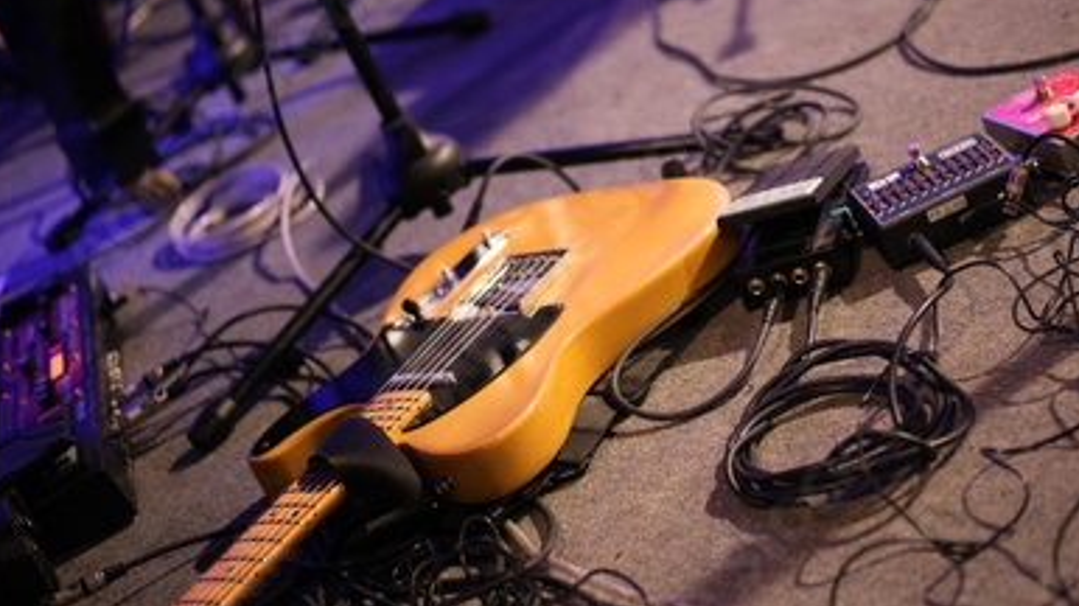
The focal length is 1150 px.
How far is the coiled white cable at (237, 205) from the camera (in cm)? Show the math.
Edges: (172, 248), (297, 176)
Physical span: about 27.7 cm
Apparent span = sqrt((297 - 172)^2 + (248 - 176)^2) = 144 px
Distance from the camera = focal length * physical span / apparent span = 1150 * 27.7 / 144 = 221.2 cm
